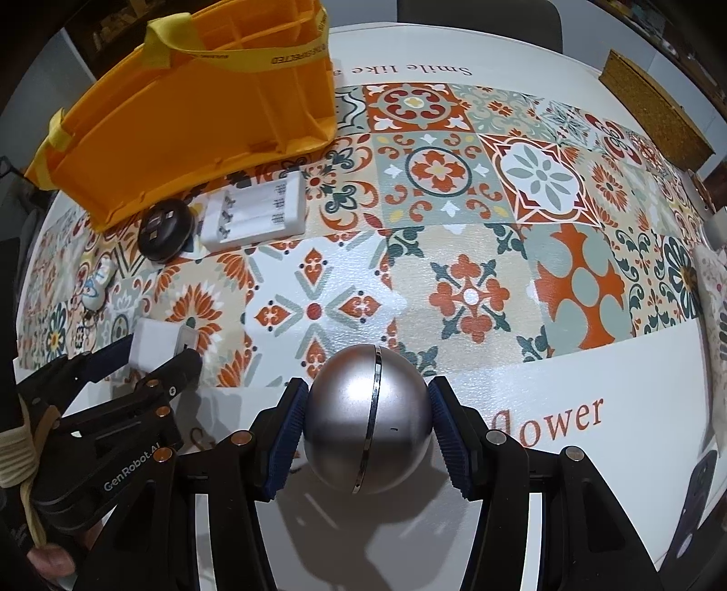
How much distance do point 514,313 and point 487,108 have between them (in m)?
0.217

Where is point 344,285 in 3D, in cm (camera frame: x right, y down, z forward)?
(-1.4, -1.6, 16.4)

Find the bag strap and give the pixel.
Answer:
[296, 52]

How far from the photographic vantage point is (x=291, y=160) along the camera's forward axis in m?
0.199

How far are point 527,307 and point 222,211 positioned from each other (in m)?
0.215

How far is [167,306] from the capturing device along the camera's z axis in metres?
0.171

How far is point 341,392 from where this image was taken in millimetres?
99

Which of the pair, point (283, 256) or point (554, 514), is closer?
point (554, 514)

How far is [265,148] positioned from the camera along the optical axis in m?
0.183

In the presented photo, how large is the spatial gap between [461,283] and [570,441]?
124 millimetres

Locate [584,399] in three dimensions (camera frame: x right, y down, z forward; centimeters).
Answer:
(13.9, 5.5, 13.4)

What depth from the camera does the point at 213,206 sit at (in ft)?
0.563

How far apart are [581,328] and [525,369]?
0.054 meters

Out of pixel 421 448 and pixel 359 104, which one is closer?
pixel 421 448

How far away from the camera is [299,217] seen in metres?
0.168

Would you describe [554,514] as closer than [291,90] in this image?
Yes

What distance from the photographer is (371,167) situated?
0.621 ft

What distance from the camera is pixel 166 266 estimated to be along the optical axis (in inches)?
7.15

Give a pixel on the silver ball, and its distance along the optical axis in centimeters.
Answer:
[368, 418], 9.5 centimeters
